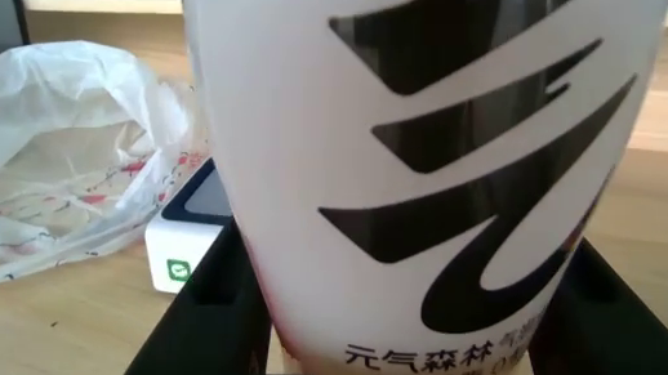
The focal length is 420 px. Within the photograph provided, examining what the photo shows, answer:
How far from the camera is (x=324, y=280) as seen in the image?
0.216ft

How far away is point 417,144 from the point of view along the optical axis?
5.1 centimetres

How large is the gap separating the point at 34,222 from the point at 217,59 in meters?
0.461

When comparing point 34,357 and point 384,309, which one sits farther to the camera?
point 34,357

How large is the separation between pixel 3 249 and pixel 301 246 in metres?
0.422

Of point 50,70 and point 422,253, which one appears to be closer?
point 422,253

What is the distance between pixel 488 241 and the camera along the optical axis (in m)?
0.059

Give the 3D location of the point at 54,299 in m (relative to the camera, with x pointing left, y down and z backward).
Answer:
(0.207, 0.084, -0.328)

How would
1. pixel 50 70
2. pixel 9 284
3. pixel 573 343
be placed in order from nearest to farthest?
pixel 573 343, pixel 9 284, pixel 50 70

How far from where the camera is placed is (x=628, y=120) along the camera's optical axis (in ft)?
0.183

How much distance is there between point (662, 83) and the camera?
1.492ft

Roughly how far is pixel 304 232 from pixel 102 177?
1.681ft

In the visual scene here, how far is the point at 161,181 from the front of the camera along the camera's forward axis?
0.417 m

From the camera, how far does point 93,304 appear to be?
1.052 ft

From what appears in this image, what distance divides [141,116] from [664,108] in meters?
0.609

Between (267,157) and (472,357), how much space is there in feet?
0.167

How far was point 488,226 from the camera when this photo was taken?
5.8 cm

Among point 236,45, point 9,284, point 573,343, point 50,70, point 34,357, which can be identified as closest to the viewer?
point 236,45

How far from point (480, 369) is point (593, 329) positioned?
0.021 meters

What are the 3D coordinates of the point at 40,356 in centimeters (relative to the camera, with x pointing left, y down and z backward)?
(18.8, 10.9, -28.3)

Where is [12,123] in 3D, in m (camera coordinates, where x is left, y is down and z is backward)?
(0.369, -0.074, -0.514)

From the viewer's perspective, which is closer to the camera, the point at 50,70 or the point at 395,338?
the point at 395,338

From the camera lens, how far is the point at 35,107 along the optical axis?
53.1 cm
